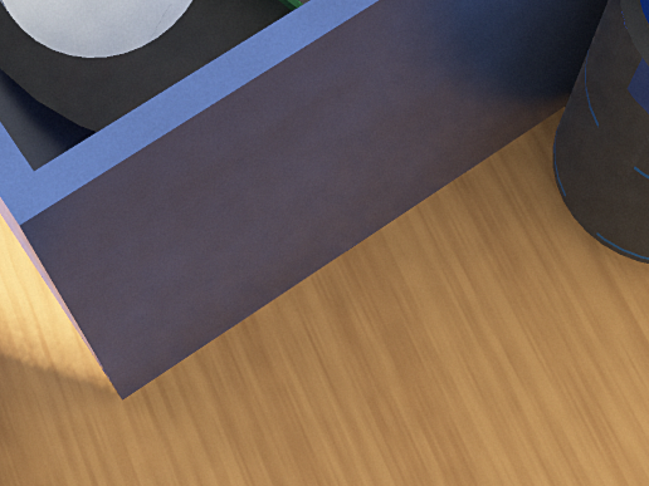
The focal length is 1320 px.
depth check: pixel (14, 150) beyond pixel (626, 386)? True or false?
false
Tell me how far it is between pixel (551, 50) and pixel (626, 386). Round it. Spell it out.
twelve centimetres
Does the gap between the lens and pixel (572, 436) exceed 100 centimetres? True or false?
false
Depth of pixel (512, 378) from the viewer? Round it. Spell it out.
forty-six centimetres
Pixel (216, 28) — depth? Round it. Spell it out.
fifty centimetres
